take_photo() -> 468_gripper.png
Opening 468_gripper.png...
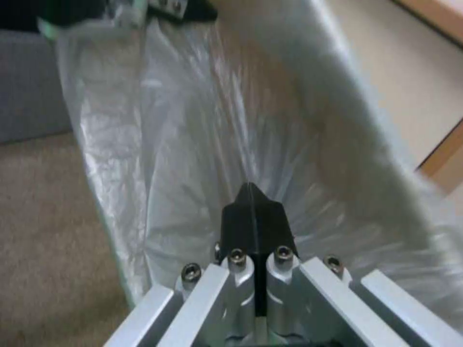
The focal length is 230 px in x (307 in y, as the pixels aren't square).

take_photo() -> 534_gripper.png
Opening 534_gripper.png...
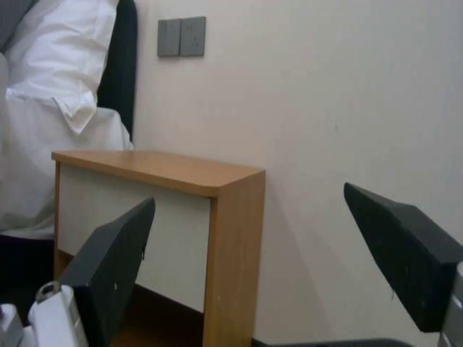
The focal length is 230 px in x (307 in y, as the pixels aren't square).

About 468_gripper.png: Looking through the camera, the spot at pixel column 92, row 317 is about 38 centimetres away.
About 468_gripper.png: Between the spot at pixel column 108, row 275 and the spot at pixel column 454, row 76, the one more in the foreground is the spot at pixel column 454, row 76.
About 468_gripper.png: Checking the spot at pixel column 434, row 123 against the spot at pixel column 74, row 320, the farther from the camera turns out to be the spot at pixel column 74, row 320.
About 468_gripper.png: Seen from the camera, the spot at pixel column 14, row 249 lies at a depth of 40 centimetres.
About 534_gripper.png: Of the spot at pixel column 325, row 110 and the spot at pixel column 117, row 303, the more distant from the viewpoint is the spot at pixel column 325, row 110.
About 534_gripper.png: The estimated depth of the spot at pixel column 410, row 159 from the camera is 54 centimetres.
